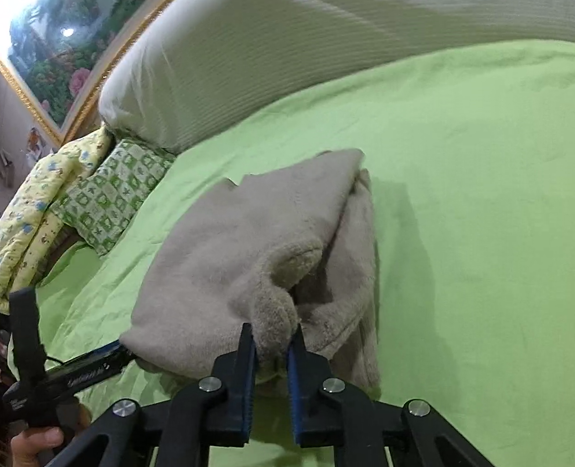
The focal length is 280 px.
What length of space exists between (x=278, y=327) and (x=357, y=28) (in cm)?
50.7

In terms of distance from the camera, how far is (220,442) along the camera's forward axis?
0.059 metres

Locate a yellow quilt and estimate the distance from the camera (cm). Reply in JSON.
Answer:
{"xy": [39, 213], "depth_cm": 51.4}

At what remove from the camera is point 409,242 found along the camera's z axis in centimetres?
20.4

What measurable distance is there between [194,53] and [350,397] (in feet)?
2.064

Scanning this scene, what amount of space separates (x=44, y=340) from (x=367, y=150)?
2.377ft

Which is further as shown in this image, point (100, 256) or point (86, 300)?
point (100, 256)

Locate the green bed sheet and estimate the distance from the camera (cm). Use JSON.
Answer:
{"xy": [499, 213], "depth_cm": 17.4}

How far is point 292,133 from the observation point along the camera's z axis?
0.467 metres

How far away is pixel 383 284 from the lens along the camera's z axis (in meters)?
0.188

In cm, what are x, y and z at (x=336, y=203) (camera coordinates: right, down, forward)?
(3.3, -2.1, 19.1)

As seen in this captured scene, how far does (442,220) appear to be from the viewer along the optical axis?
0.660 feet

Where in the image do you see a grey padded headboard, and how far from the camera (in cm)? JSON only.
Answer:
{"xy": [317, 40], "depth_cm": 42.6}

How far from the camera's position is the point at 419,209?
223mm

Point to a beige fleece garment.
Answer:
[253,241]

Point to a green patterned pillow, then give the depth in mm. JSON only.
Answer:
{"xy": [112, 195], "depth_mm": 643}

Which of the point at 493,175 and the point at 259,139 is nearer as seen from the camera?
the point at 493,175

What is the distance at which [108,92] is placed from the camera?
2.018ft

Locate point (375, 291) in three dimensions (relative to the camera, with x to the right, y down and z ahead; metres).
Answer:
(0.062, 0.039, 0.188)

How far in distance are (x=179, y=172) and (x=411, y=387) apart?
2.068 feet

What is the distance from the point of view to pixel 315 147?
0.398m

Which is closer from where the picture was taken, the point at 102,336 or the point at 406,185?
the point at 406,185
